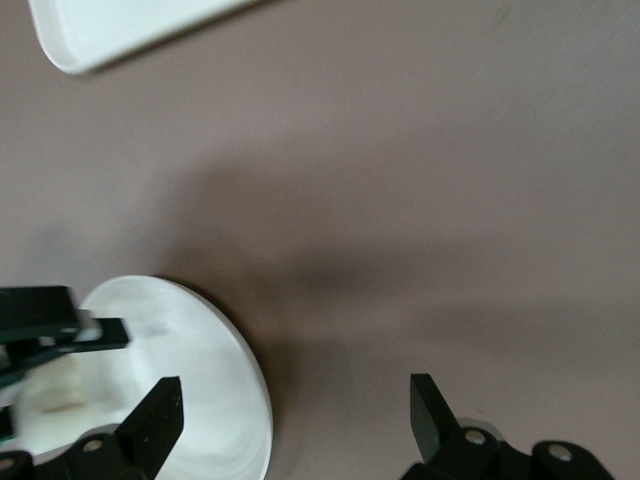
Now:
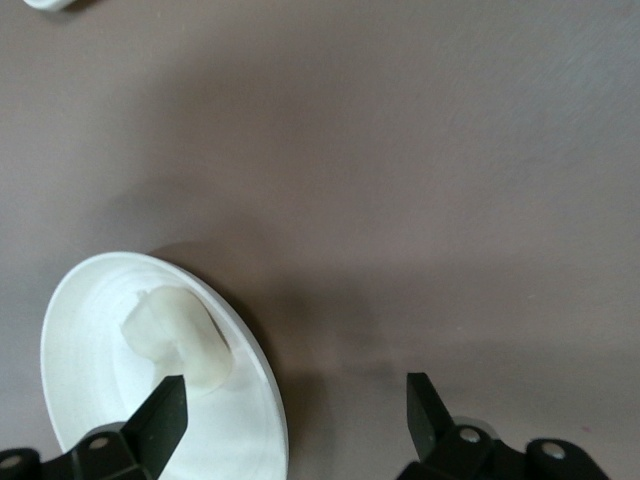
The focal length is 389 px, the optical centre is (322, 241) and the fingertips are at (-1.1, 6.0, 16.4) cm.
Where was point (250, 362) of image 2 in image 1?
[243, 362]
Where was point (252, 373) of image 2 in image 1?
[244, 370]
